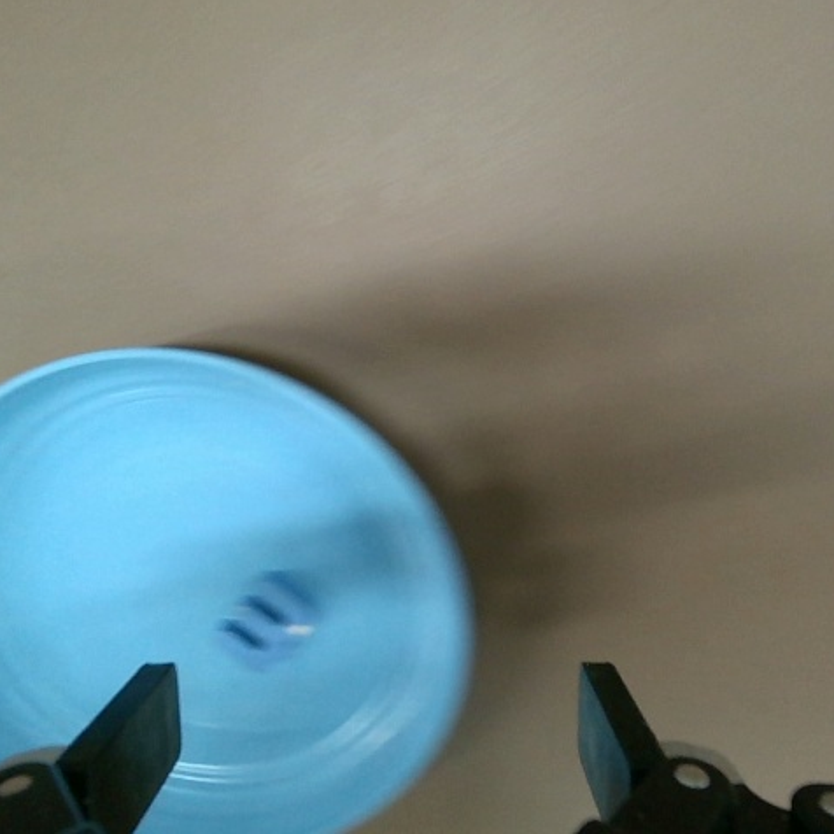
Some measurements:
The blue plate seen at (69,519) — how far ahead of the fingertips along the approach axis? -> 8.0 cm from the fingertips.
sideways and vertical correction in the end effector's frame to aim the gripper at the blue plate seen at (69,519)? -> Aligning the claw with the blue plate seen at (69,519) in gripper coordinates takes 11.7 cm to the left and 2.0 cm up.
